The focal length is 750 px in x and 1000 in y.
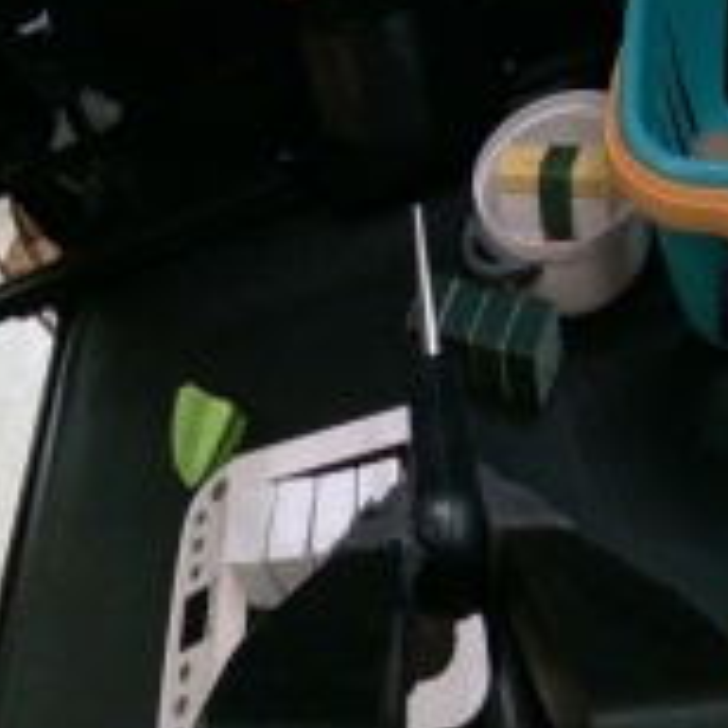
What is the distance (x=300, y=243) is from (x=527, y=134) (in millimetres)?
205

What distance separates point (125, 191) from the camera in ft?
2.44

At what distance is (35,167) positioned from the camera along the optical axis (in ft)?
2.65

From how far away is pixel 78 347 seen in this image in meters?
0.65

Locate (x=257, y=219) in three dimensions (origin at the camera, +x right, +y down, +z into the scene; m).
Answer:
(-0.090, -0.092, 0.649)

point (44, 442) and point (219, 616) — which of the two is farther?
point (44, 442)

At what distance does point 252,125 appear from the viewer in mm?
731

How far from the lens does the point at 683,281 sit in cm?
39.8

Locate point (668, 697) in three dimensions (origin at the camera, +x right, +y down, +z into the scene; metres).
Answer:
(0.031, 0.025, 0.072)

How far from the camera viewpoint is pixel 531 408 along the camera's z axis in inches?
17.71

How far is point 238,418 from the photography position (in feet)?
1.66

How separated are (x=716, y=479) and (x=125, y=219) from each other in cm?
55.0

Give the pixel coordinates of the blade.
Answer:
[423, 295]

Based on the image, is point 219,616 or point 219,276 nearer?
point 219,616

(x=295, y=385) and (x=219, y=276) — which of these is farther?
(x=219, y=276)

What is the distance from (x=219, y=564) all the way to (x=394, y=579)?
0.34 meters

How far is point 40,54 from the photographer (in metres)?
0.77

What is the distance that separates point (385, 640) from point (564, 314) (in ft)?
1.31
